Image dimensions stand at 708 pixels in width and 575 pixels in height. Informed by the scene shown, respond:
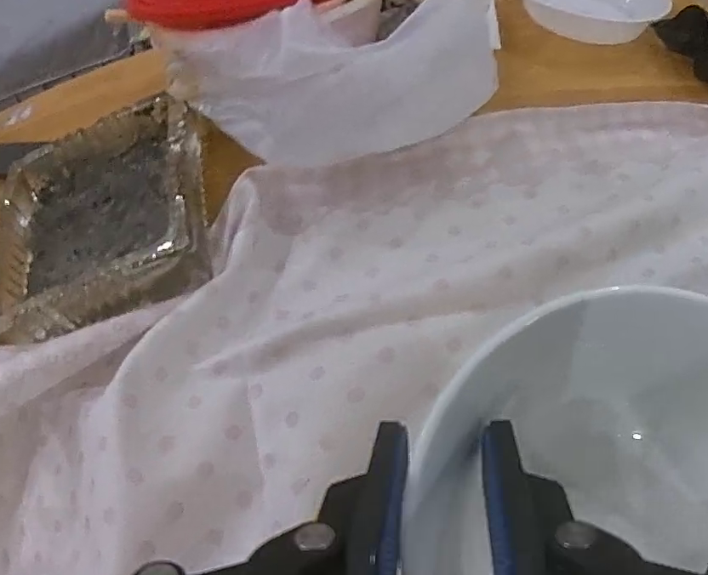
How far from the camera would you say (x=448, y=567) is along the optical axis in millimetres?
105

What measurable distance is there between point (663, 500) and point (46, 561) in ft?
0.898

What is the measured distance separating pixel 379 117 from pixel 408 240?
0.065 m

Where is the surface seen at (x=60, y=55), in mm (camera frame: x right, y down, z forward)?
(-572, -429, 802)

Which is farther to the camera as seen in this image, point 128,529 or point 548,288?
point 548,288

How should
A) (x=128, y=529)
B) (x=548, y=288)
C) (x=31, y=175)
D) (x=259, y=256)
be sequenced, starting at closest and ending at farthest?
(x=128, y=529) → (x=548, y=288) → (x=259, y=256) → (x=31, y=175)

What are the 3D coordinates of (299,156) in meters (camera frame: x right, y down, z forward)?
(-0.030, -0.070, 0.272)

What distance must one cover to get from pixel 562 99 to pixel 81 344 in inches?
12.65

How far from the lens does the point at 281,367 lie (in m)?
0.234

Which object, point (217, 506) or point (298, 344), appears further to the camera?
point (298, 344)

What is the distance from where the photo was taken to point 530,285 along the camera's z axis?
0.779 ft

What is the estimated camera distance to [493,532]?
0.081 m

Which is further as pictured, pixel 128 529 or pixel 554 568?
pixel 128 529

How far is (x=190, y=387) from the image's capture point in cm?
23.1

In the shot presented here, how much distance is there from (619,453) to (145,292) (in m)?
0.219

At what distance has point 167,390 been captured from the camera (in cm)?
22.5

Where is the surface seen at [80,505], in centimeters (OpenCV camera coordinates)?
(-14.0, 10.4, 21.7)

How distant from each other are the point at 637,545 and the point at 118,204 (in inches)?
12.83

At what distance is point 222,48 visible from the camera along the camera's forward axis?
23.7 cm

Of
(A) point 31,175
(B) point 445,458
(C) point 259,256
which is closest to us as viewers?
(B) point 445,458

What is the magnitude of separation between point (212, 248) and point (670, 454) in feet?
0.749

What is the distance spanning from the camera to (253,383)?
0.233 meters

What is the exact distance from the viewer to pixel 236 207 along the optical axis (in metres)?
0.272
